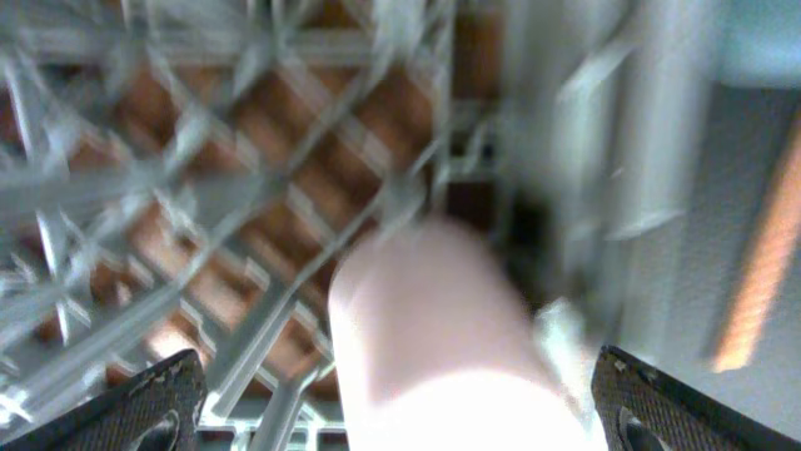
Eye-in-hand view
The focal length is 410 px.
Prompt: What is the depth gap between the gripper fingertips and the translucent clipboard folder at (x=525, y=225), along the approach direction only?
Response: not in view

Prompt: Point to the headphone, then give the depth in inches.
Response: can't see any headphone

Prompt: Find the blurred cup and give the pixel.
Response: (x=437, y=338)

